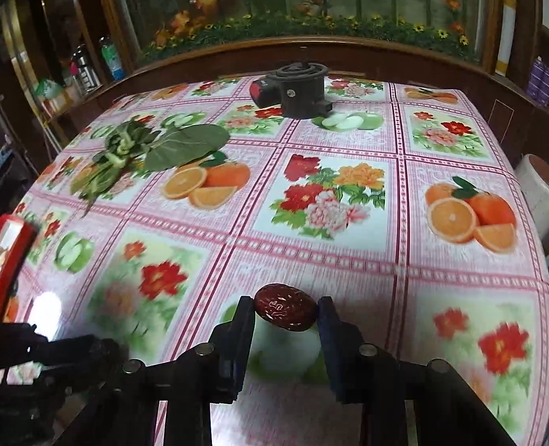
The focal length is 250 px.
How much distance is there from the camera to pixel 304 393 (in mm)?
107

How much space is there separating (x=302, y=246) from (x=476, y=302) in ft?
0.41

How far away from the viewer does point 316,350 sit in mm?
121

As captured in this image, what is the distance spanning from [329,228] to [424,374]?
123 millimetres

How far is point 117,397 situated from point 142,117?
1.507 ft

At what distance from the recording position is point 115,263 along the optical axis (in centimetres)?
18.0

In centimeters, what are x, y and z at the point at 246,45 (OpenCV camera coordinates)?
(-12.8, -76.4, 84.6)

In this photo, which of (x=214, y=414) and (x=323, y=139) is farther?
(x=323, y=139)

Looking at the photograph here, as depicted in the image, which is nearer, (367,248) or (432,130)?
(367,248)

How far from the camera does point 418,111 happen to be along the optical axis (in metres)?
0.25

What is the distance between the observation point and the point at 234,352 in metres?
0.07

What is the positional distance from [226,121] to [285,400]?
31.0 cm

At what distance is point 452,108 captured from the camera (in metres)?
0.24

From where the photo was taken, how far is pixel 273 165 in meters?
0.23

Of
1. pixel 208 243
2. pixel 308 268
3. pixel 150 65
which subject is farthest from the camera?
pixel 150 65

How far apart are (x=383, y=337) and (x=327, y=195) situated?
0.381 ft

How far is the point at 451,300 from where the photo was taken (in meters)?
0.12

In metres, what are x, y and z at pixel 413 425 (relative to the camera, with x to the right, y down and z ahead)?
(0.075, 0.108, 0.081)

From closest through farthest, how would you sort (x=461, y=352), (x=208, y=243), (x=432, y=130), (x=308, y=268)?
(x=461, y=352) → (x=308, y=268) → (x=208, y=243) → (x=432, y=130)

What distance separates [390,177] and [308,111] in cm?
13.5

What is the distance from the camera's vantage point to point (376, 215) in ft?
0.56

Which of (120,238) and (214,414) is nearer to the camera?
(214,414)

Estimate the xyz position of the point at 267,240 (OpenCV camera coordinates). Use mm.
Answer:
(-5, 12, 175)
